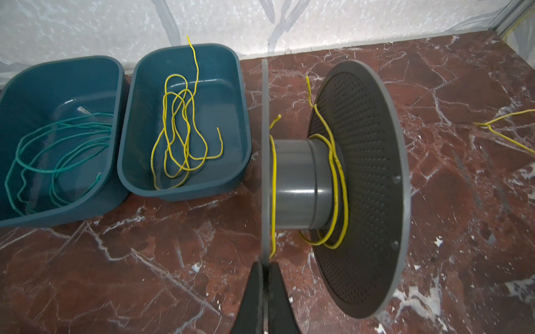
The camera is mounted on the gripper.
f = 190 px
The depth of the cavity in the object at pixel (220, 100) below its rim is 60 millimetres.
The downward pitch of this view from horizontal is 65 degrees.
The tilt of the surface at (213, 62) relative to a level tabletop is 79 degrees.
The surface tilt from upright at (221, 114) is 88 degrees.
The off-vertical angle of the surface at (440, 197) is 90 degrees.
